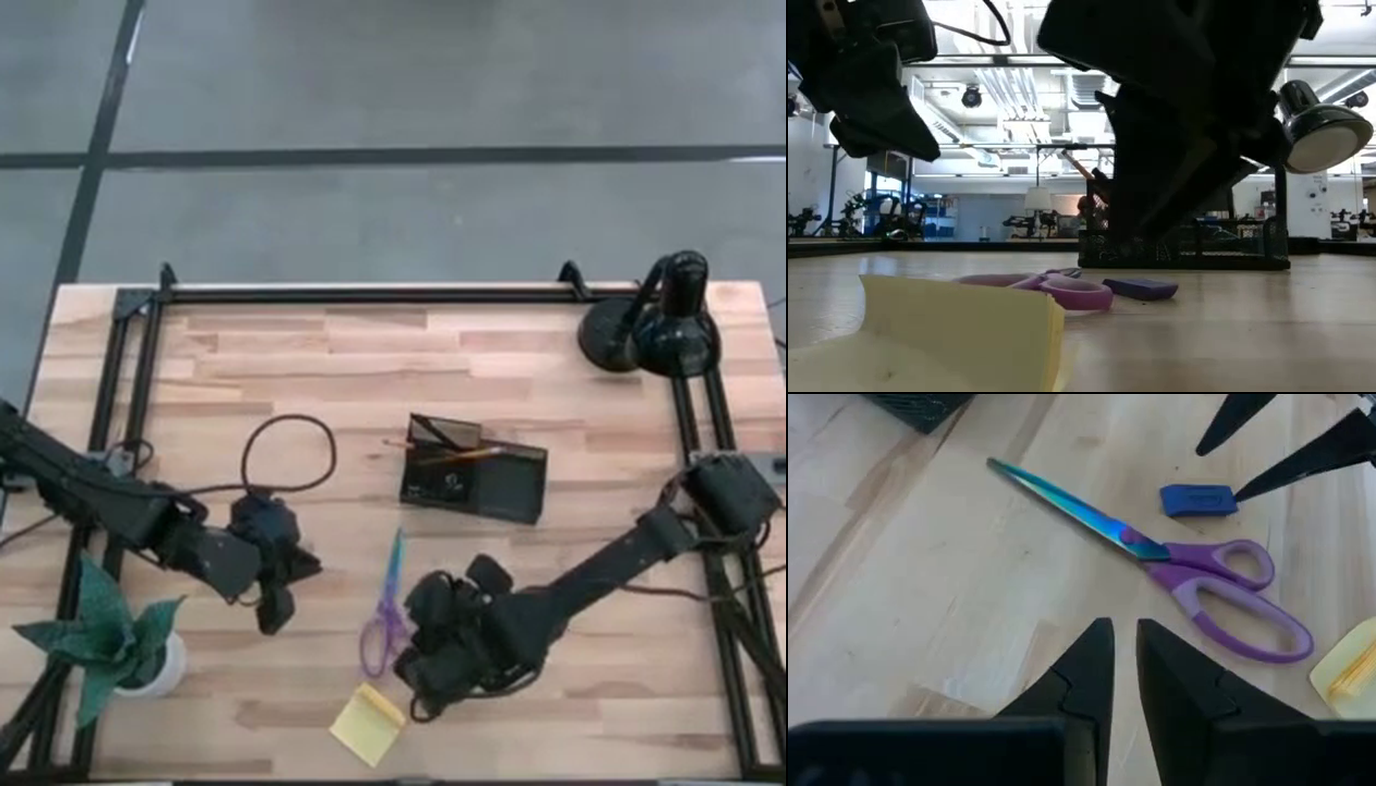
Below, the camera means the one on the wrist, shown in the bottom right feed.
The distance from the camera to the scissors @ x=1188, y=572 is 22.8 centimetres.
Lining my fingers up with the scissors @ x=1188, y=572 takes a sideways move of 4.5 centimetres to the right.
